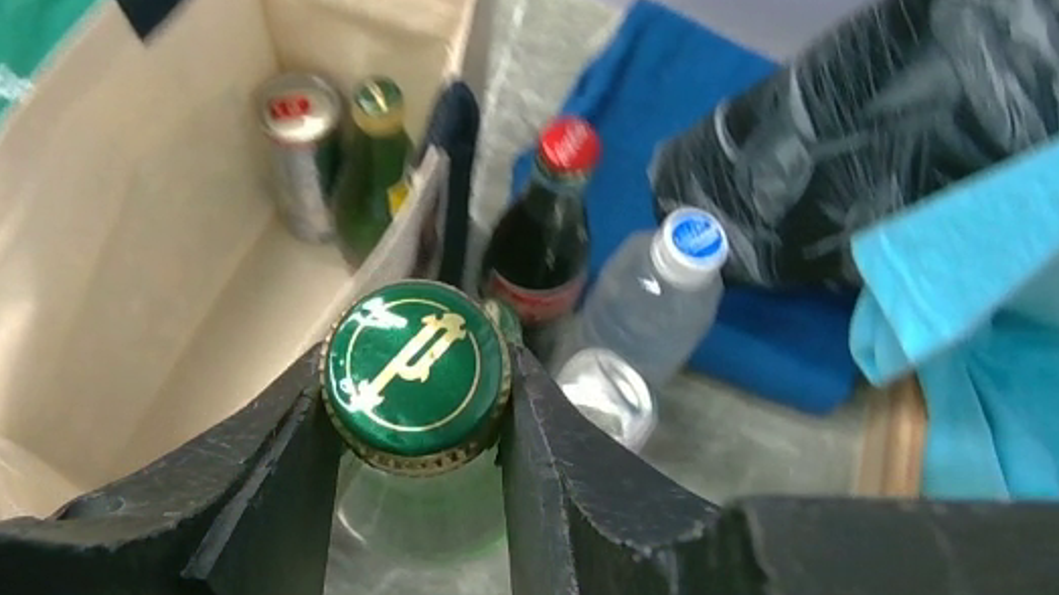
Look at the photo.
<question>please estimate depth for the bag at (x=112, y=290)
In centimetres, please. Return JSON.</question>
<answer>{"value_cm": 44.4}</answer>
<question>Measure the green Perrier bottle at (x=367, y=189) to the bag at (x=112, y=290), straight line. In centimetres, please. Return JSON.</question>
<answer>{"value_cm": 15.5}</answer>
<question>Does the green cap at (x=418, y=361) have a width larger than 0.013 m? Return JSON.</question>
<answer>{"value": true}</answer>
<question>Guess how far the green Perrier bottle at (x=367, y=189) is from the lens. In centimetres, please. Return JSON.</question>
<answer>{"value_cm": 47.5}</answer>
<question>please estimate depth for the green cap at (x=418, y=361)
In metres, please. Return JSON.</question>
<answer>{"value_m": 0.121}</answer>
